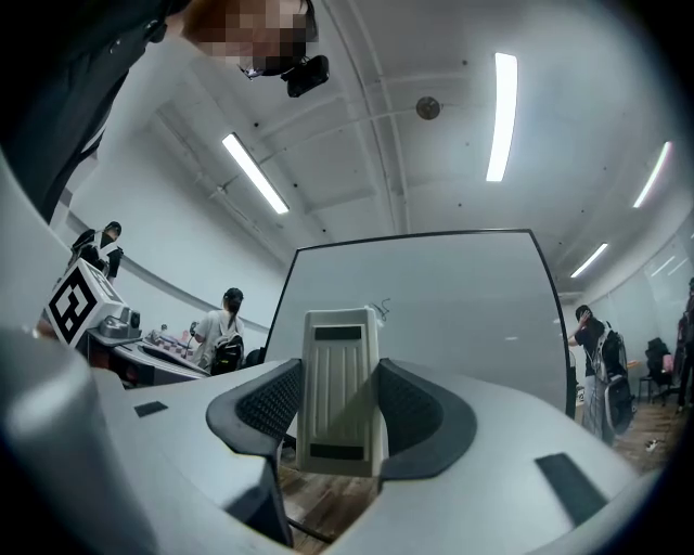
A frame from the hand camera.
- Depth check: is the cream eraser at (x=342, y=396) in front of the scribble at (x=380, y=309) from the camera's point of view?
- yes
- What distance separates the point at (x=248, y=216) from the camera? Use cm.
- I'd say 267.9 centimeters.
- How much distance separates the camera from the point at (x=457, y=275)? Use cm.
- 55.6 centimeters or so.
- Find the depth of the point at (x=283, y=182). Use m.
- Approximately 2.316 meters.
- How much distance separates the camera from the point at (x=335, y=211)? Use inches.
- The point at (x=335, y=211) sits about 109.5 inches away.
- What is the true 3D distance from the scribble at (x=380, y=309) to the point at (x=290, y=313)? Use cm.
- approx 43.3 centimeters
